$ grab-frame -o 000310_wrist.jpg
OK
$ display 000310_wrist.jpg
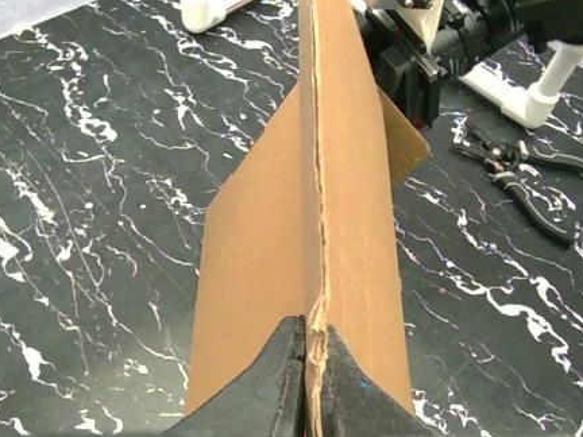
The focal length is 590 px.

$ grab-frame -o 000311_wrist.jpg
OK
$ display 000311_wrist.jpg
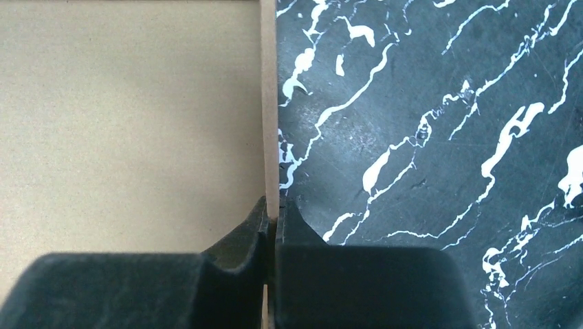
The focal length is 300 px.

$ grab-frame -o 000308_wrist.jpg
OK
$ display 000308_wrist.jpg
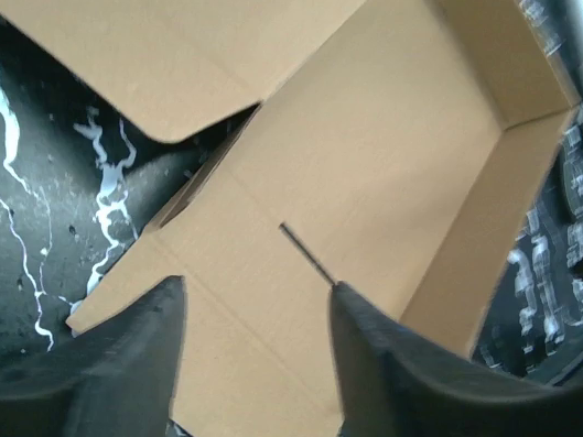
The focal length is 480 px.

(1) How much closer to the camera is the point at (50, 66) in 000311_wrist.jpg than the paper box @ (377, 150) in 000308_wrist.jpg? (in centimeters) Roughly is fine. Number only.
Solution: 20
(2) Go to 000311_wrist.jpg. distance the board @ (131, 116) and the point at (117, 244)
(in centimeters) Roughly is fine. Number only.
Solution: 8
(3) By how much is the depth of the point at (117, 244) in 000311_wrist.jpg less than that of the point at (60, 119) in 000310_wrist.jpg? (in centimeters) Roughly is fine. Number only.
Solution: 44
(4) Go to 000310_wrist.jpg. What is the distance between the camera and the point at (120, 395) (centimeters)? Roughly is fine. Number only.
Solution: 45
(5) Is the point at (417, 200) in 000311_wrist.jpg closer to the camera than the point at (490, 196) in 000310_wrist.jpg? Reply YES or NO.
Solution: YES
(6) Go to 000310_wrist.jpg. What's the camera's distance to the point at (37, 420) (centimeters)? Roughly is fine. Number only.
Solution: 43
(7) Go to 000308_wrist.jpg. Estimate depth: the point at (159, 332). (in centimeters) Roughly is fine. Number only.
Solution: 10
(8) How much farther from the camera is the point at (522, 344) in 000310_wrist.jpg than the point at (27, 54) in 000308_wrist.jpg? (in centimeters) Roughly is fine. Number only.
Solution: 29
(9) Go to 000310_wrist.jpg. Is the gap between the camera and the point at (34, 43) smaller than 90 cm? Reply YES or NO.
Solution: YES
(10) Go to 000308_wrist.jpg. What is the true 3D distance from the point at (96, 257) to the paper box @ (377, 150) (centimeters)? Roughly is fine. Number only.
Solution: 21
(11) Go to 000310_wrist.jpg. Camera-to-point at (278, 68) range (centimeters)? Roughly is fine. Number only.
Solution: 69
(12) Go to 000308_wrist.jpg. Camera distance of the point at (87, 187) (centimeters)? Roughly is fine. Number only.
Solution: 23
